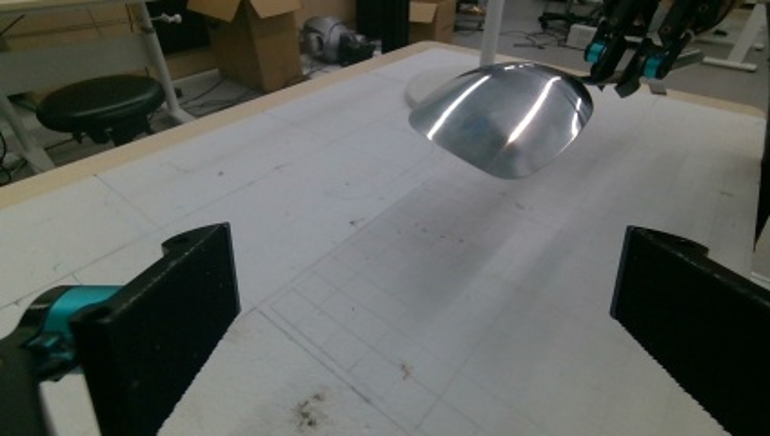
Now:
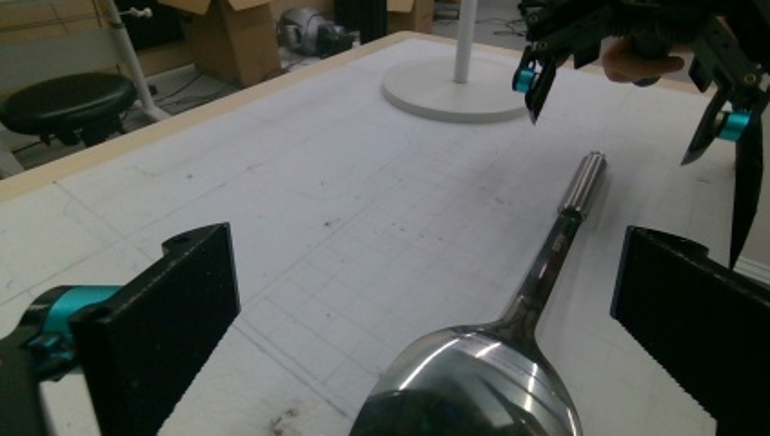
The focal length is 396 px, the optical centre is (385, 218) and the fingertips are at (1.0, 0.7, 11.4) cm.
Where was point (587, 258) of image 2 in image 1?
[607, 264]
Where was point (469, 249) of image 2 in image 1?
[489, 251]
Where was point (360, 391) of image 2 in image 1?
[383, 380]
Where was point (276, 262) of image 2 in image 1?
[303, 257]
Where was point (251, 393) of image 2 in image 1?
[280, 377]
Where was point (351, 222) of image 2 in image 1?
[375, 222]
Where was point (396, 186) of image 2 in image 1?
[419, 189]
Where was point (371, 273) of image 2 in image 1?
[394, 270]
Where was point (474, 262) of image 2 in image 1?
[495, 264]
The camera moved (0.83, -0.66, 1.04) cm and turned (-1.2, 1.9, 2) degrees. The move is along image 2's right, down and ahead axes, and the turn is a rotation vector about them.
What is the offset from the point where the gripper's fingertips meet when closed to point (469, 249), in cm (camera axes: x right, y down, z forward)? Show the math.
In image 1: (489, 251)
Lens distortion: small
With the camera's turn undone = (489, 251) rotated by (1.2, -1.9, -2) degrees = (476, 239)
Shift in y = 239 - 249 = -10 px
Pixels from centre = 239 - 218 = 21 px
Depth = (focal length * move down - pixels from centre * move ahead) / shift = (396 * (-0.66) - 21 * 1.04) / (-10) = (-261.36 - 21.84) / (-10) = -283.2 / (-10) = 28.3 cm
Right of the camera = (x - centre x) * depth / focal length = (469 - 385) * 28.3 / 396 = 6.0 cm
Down from the camera = (y - centre y) * depth / focal length = (249 - 218) * 28.3 / 396 = 2.2 cm
Offset = (right, down, depth) - fingertips = (6.0, 2.2, 28.3) - (1.0, 0.7, 11.4) = (5.0, 1.5, 16.9) cm
Between the fingers? no
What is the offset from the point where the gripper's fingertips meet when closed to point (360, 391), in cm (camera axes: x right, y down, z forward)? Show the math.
In image 1: (383, 380)
Lens distortion: small
With the camera's turn undone = (383, 380) rotated by (1.2, -1.9, -2) degrees = (375, 371)
Shift in y = 371 - 391 = -20 px
Pixels from centre = 371 - 218 = 153 px
Depth = (focal length * move down - pixels from centre * move ahead) / shift = (396 * (-0.66) - 153 * 1.04) / (-20) = (-261.36 - 159.12) / (-20) = -420.48 / (-20) = 21.0 cm
Right of the camera = (x - centre x) * depth / focal length = (360 - 385) * 21.0 / 396 = -1.3 cm
Down from the camera = (y - centre y) * depth / focal length = (391 - 218) * 21.0 / 396 = 9.2 cm
Offset = (right, down, depth) - fingertips = (-1.3, 9.2, 21.0) - (1.0, 0.7, 11.4) = (-2.3, 8.5, 9.6) cm
Between the fingers? no
